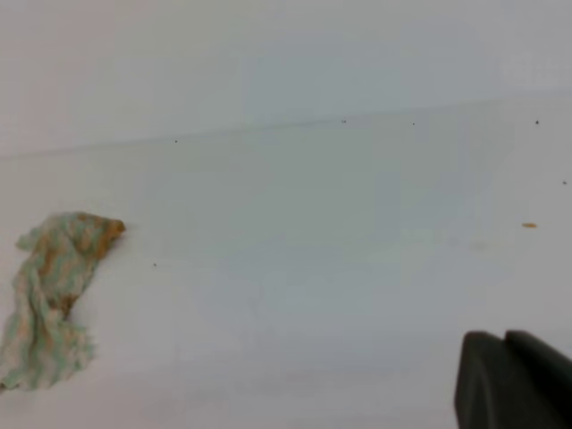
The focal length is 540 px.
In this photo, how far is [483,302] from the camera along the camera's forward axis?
1.192 ft

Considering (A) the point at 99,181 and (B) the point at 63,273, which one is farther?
(A) the point at 99,181

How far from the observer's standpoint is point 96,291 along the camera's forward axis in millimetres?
393

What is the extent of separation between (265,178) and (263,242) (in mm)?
99

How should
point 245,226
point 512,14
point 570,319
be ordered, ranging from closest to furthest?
point 570,319, point 245,226, point 512,14

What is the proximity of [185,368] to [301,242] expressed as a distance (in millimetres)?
139

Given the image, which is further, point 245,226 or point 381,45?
point 381,45

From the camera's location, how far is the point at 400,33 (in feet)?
1.836

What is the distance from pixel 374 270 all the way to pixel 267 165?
0.584ft

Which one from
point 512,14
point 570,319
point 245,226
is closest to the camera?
point 570,319

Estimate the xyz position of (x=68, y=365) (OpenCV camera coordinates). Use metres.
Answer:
(-0.129, 0.083, 0.340)

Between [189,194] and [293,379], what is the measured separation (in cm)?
22.9

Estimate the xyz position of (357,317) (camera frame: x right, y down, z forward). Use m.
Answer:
(0.054, 0.057, 0.357)

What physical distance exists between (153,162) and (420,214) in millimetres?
270

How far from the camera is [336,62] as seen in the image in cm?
57.1

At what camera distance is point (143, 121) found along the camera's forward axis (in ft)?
1.920

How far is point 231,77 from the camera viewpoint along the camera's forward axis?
1.865 feet

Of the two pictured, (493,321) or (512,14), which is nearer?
(493,321)

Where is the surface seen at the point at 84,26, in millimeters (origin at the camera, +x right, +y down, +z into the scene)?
(-183, -195, 523)

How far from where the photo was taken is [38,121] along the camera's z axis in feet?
1.880

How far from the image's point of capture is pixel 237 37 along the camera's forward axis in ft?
1.788

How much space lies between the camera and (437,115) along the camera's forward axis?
58.3cm

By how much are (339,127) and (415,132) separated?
7.8 centimetres
